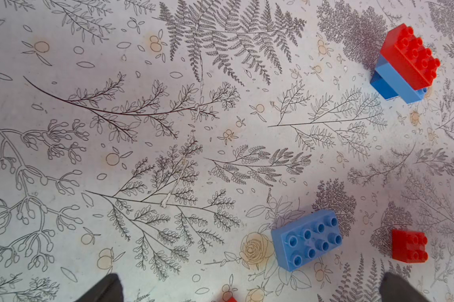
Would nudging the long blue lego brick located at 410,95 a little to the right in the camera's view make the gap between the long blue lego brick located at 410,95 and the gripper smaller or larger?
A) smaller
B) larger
B) larger
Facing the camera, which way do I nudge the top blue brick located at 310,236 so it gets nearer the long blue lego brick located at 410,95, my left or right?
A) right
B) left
B) left
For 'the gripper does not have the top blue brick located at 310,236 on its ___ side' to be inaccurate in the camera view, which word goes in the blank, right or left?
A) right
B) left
A) right
